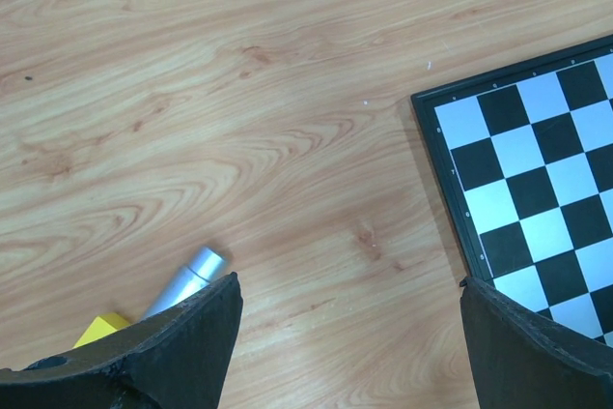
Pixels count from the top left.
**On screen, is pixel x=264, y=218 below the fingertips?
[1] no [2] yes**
1

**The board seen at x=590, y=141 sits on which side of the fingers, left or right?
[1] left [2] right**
2

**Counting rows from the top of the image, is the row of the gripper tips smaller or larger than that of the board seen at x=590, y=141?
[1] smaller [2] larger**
2

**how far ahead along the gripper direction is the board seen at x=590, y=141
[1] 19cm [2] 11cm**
1

